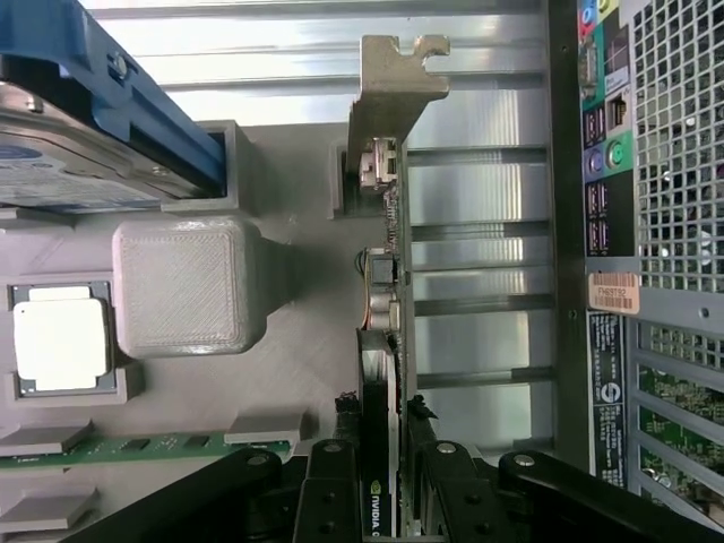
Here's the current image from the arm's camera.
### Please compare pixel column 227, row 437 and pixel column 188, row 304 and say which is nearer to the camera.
pixel column 188, row 304

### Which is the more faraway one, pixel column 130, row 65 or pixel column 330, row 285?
pixel column 330, row 285

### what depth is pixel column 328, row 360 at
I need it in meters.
about 0.235 m

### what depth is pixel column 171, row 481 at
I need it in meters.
about 0.231 m

